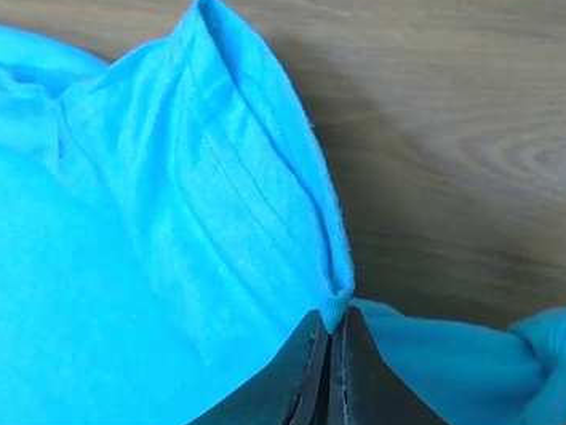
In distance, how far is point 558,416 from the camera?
0.645 ft

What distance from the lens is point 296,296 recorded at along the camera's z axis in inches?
9.02

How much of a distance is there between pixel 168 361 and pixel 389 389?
0.206m

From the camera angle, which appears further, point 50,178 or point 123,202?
point 50,178

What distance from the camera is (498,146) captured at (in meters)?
0.228

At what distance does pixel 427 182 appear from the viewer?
0.238 meters

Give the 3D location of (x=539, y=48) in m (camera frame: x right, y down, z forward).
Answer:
(0.093, -0.060, 0.223)

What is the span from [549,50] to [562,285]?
3.36 inches

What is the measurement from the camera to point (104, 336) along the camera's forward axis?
0.297m

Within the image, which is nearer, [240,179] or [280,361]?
[280,361]

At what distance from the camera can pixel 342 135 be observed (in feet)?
0.833

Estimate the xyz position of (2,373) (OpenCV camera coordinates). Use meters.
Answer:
(-0.136, 0.079, 0.321)

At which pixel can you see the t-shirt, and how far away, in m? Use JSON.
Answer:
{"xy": [162, 270], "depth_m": 0.269}

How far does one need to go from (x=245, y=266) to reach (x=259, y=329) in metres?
0.025

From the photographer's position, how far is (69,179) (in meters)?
0.298

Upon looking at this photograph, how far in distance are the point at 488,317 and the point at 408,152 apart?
7.0 cm

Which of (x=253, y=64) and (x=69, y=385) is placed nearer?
(x=253, y=64)

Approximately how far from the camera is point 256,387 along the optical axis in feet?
0.314
